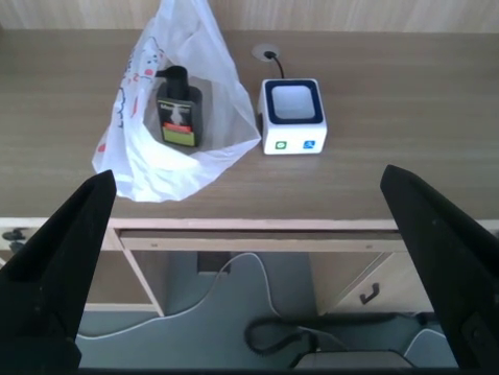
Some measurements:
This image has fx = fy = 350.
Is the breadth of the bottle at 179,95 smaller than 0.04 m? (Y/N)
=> N.
